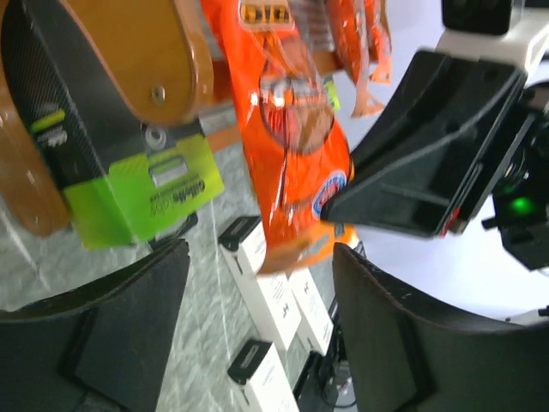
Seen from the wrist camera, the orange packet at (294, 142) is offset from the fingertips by 0.015 metres right.
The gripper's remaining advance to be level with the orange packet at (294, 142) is 0.031 metres.
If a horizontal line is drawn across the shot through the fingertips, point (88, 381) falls below it.
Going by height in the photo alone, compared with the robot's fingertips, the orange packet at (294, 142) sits higher.
